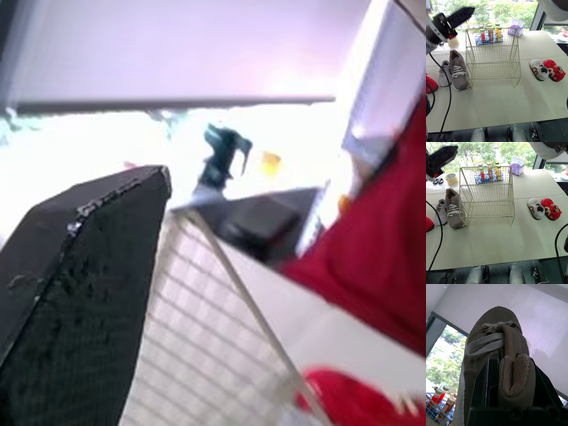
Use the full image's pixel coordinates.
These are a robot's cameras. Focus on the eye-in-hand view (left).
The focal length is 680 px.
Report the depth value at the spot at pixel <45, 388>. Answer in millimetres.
71 millimetres.

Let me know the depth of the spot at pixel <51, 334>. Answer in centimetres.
7.1 centimetres.

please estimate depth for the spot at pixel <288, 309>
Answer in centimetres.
79.7 centimetres.

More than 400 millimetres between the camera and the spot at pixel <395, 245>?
Yes.

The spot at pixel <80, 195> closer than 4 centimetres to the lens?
No.

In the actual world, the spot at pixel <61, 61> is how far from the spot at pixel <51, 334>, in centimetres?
102.8 centimetres.

